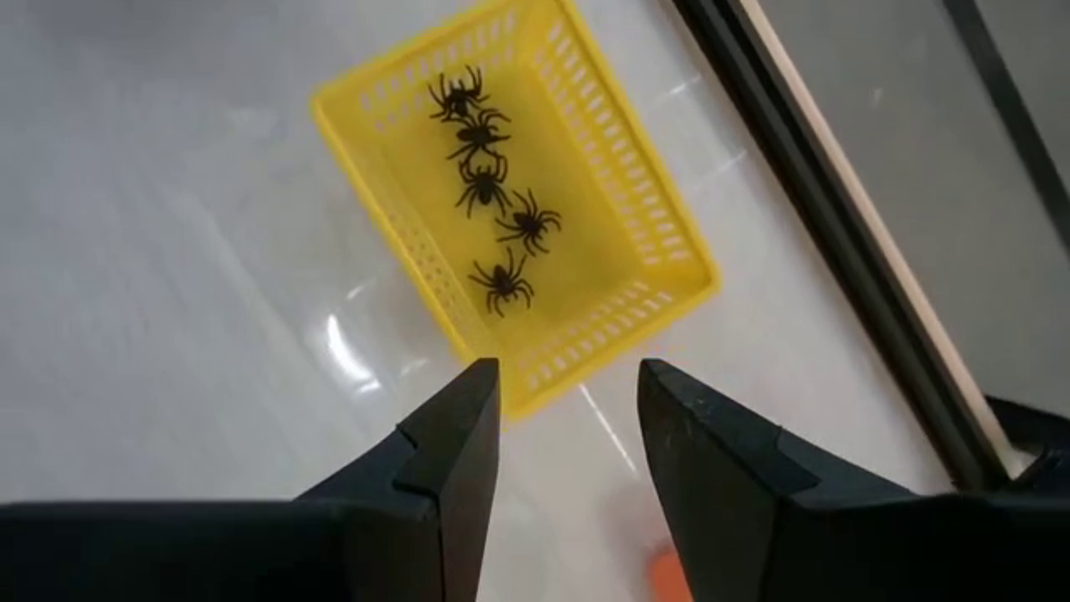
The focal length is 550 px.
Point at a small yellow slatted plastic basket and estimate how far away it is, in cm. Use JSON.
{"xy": [656, 219], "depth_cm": 24.9}
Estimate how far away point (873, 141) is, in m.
1.200
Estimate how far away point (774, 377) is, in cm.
30.1
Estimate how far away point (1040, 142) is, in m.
1.260
